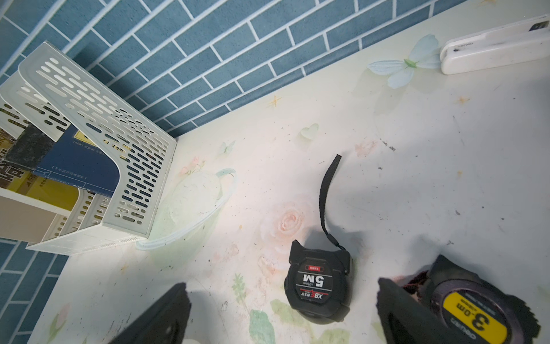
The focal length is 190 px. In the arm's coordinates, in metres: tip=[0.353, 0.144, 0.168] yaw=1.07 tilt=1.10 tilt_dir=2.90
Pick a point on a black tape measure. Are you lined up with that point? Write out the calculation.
Black tape measure: pixel (318, 281)
Where the gripper would land, going straight down: (334, 300)
Error right in the picture ≈ -0.014 m
Error up in the picture ≈ 0.016 m
Picture right, in the arm's axes = (cos(yaw), sin(yaw)) = (cos(1.07), sin(1.07)) = (0.480, 0.877)
Picture up, in the arm's axes = (-sin(yaw), cos(yaw)) = (-0.877, 0.480)
Move = error right × picture right + error up × picture up = -0.014 × (0.480, 0.877) + 0.016 × (-0.877, 0.480) = (-0.021, -0.005) m
Target = tip + move = (0.353, 0.144) + (-0.021, -0.005) = (0.332, 0.139) m
Distance to move = √((-0.021)² + (-0.005)²) = 0.022 m
Lined up (within 0.02 m)? 0.022 ≥ 0.02, so no
